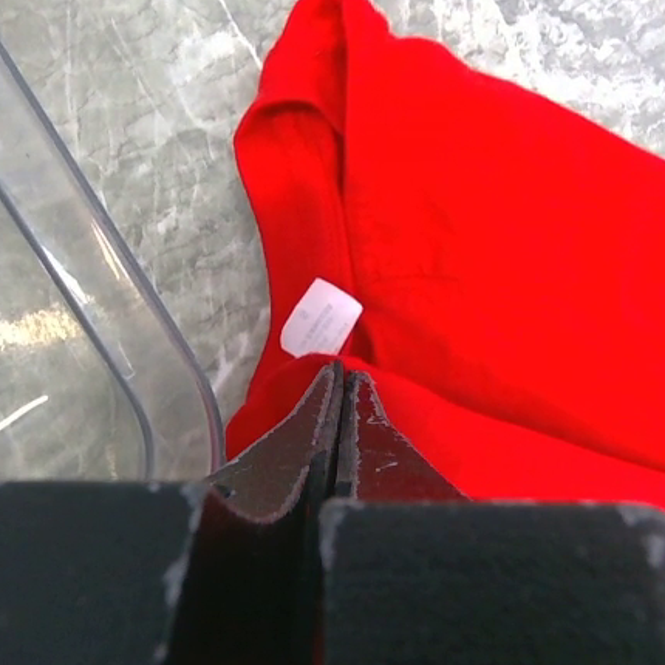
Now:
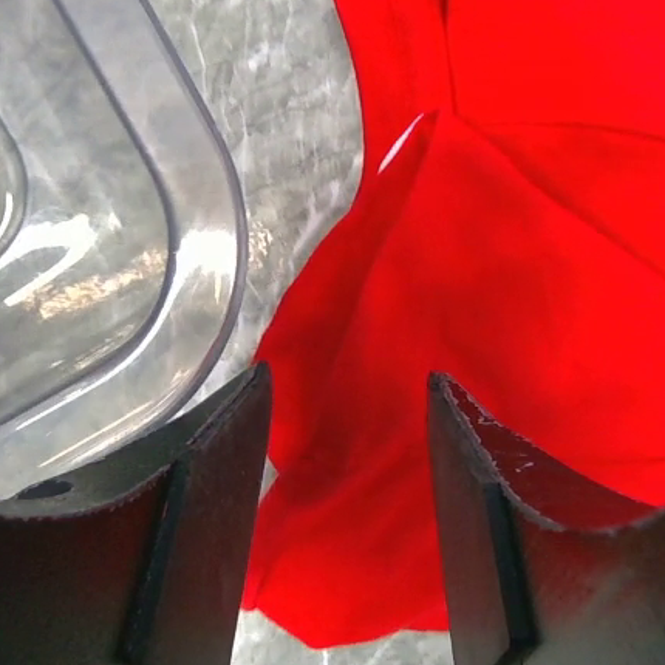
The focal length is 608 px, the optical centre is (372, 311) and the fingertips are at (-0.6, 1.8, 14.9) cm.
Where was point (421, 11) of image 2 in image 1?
[320, 185]
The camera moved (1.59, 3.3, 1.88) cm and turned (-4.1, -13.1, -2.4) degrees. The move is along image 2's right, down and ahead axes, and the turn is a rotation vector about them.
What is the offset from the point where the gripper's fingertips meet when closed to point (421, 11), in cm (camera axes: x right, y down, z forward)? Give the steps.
Same point in image 1: (320, 185)
Lens distortion: small
Without the rotation = (320, 185) rotated by (4.1, 13.1, 2.4) degrees = (467, 138)
Disparity in y = 138 - 11 = 127 px
Pixels from centre = 138 - 311 = -173 px
Depth = (focal length * move down - pixels from centre * move ahead) / disparity = (608 * 3.3 - (-173) * 1.88) / 127 = (2006.4 - (-325.24)) / 127 = 2331.64 / 127 = 18.4 cm
Right of the camera = (x - centre x) * depth / focal length = (421 - 372) * 18.4 / 608 = 1.5 cm
Down from the camera = (y - centre y) * depth / focal length = (11 - 311) * 18.4 / 608 = -9.1 cm
Offset = (right, down, depth) - fingertips = (1.5, -9.1, 18.4) - (-0.6, 1.8, 14.9) = (2.1, -10.9, 3.5) cm
Between the fingers? no
